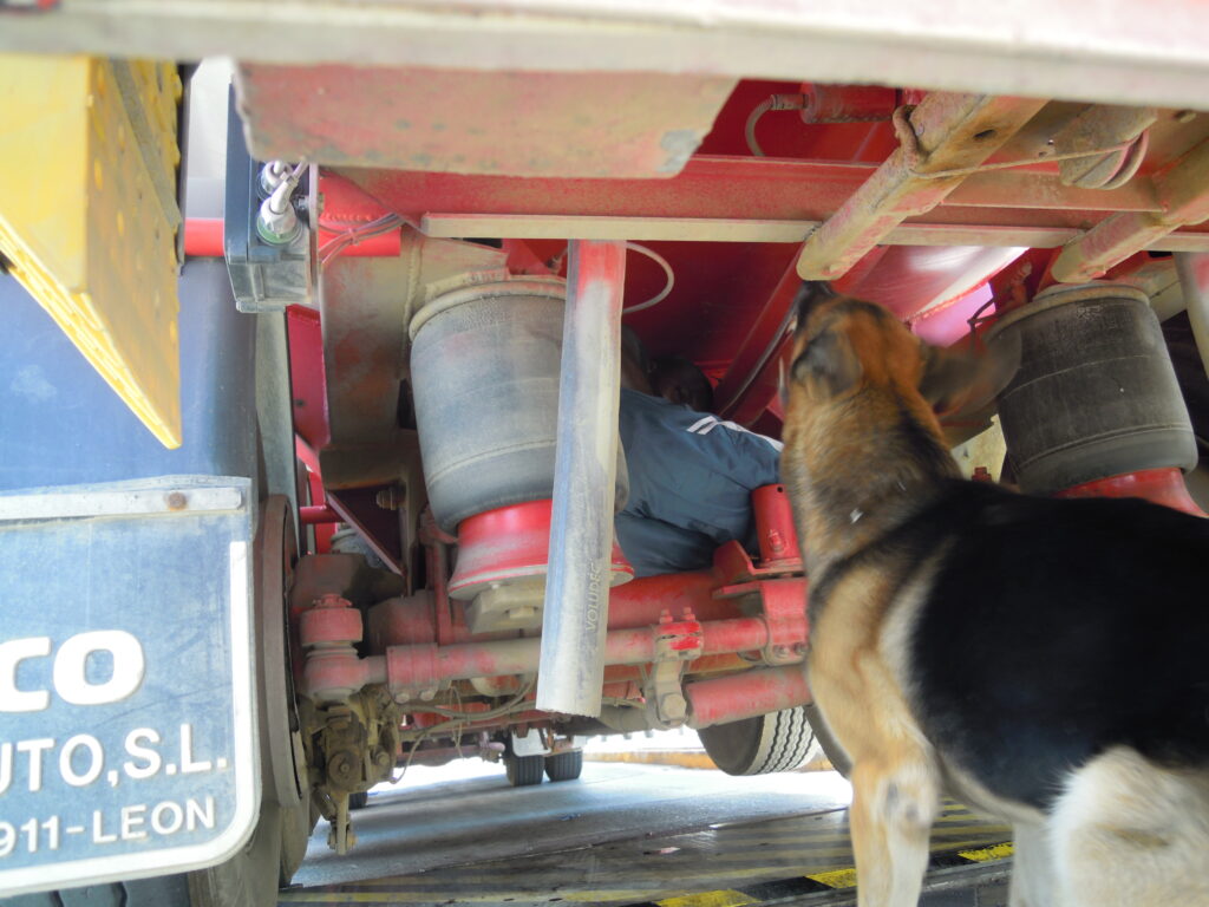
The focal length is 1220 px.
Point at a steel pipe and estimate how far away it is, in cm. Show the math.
Position in the image: (585, 483)
Edge pixels: (569, 711), (599, 243)
Span in pixels = √((599 − 569)² + (711 − 243)²) = 469 px
True span ≈ 70.3 cm
Distance = focal length × true span / span in pixels = 1220 × 70.3 / 469 = 182.9 cm
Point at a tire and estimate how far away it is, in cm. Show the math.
Position in the image: (760, 743)
Edge pixels: (705, 750), (814, 736)
Span in pixels = √((814 − 705)² + (750 − 736)²) = 110 px
True span ≈ 31.1 cm
Distance = focal length × true span / span in pixels = 1220 × 31.1 / 110 = 344.9 cm
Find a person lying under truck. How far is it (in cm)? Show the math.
Position in the image: (685, 468)
Edge pixels: (628, 331), (701, 567)
Span in pixels = √((701 − 628)² + (567 − 331)²) = 247 px
True span ≈ 51.9 cm
Distance = focal length × true span / span in pixels = 1220 × 51.9 / 247 = 256.3 cm
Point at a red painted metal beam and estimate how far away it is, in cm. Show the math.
Position in the image: (747, 191)
Edge pixels: (342, 173), (1152, 197)
Span in pixels = √((1152 − 342)² + (197 − 173)²) = 810 px
True span ≈ 126.2 cm
Distance = focal length × true span / span in pixels = 1220 × 126.2 / 810 = 190.1 cm
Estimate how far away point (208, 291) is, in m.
2.020
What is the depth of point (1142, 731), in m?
1.686
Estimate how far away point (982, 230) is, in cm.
199.2
